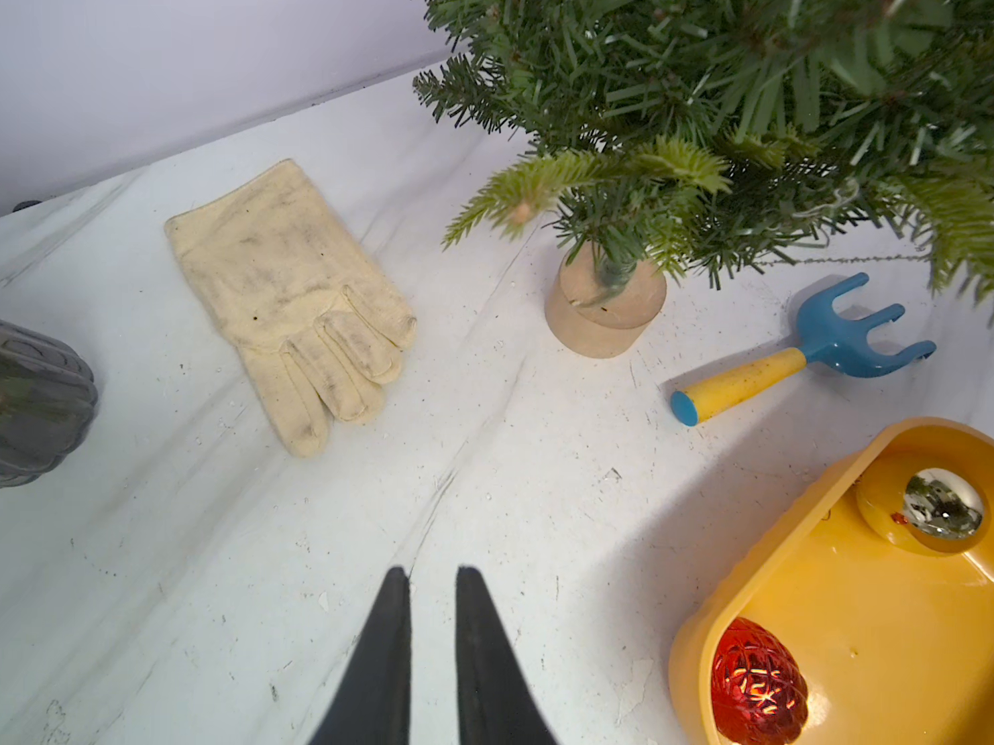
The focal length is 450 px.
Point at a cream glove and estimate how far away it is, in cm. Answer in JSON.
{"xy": [309, 310], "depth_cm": 37.1}
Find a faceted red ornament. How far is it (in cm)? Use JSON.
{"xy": [756, 682], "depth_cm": 24.0}
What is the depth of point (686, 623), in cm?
27.6
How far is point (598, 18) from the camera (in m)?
0.140
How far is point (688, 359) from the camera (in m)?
0.357
